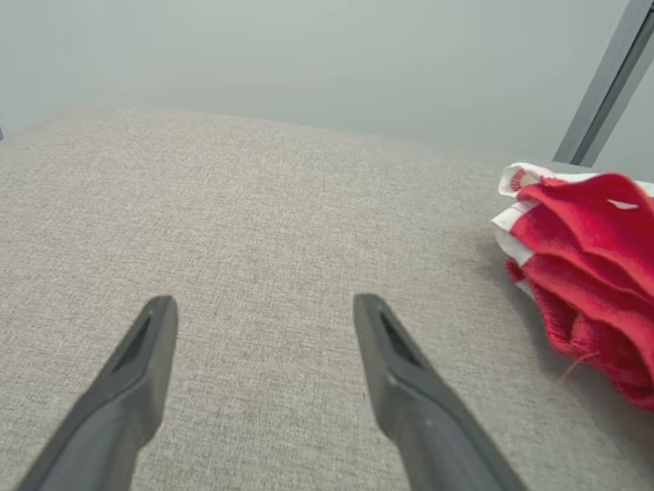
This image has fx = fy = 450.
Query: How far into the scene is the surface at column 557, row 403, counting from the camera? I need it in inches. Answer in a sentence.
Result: The surface at column 557, row 403 lies at roughly 7.8 inches from the camera.
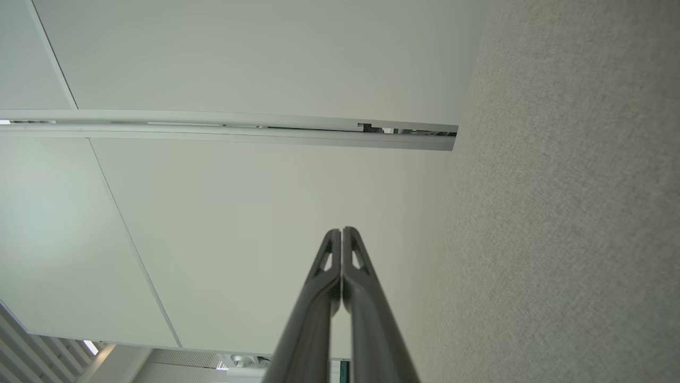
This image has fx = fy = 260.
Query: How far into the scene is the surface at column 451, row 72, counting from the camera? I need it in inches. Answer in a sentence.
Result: The surface at column 451, row 72 lies at roughly 23.4 inches from the camera.
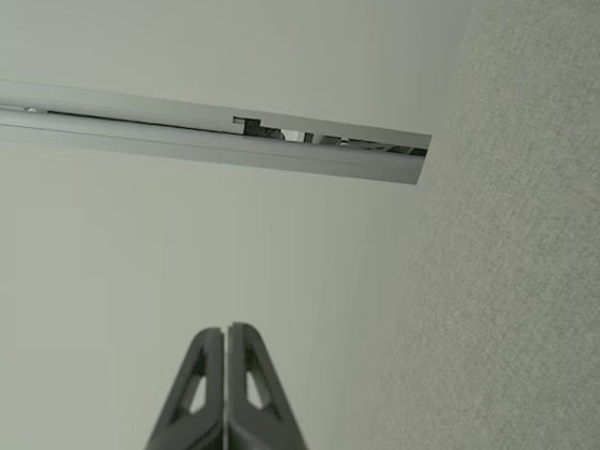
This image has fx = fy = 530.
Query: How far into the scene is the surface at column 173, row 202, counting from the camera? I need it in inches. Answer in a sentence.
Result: The surface at column 173, row 202 lies at roughly 28.4 inches from the camera.
